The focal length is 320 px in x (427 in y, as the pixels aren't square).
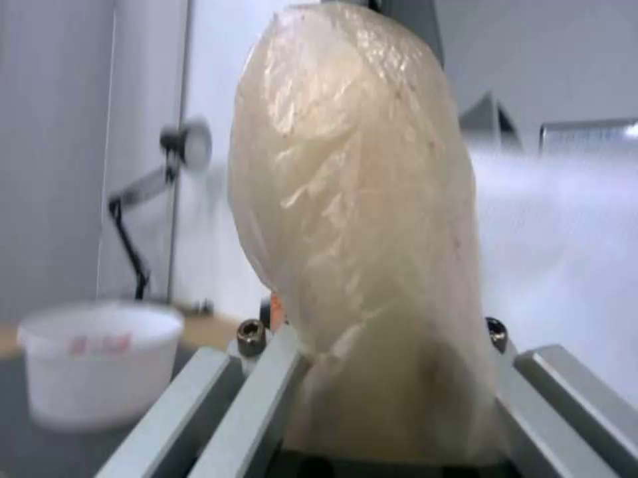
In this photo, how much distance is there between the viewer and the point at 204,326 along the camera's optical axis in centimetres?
93.6

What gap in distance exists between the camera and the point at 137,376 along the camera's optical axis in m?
0.478

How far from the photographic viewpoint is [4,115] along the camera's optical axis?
961 mm

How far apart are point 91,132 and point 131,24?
0.341 meters

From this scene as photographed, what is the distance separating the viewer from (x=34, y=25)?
3.349 ft

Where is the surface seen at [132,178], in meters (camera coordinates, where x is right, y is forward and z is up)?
(-0.704, 1.193, 0.166)

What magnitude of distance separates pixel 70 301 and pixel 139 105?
596 mm

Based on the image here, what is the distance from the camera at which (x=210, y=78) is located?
109.1cm

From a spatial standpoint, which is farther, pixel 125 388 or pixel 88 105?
pixel 88 105

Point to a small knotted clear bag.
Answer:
(359,220)

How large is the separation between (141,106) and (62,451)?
990mm

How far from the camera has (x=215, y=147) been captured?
1077 mm

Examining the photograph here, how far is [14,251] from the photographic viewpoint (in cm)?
100.4

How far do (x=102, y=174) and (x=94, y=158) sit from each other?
2.15 inches

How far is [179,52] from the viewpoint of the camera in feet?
3.647

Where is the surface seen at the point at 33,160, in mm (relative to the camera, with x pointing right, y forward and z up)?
(-943, 1040, 192)

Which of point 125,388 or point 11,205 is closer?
point 125,388
